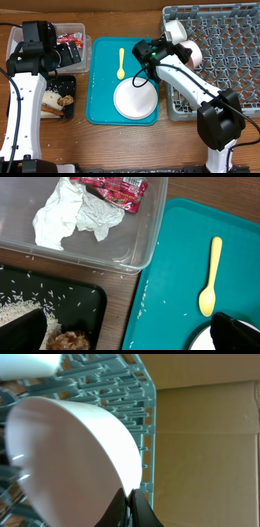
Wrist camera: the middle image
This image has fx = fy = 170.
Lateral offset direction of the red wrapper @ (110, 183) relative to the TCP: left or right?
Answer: Left.
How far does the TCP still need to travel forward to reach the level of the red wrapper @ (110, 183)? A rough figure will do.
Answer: Around 10 in.
